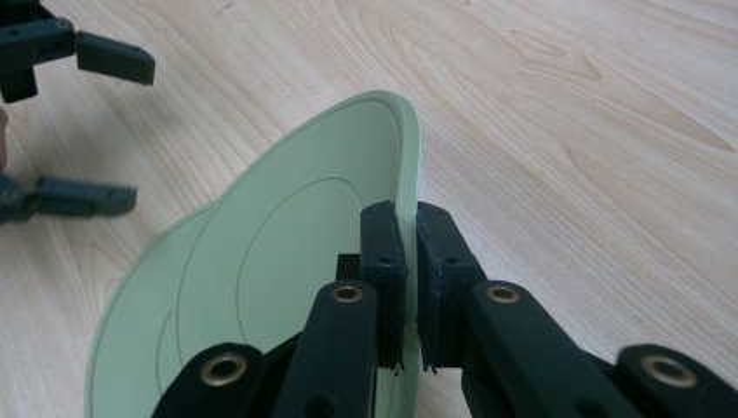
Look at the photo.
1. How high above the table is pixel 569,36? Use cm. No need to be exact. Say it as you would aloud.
Zero centimetres.
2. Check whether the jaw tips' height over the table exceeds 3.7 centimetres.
Yes.
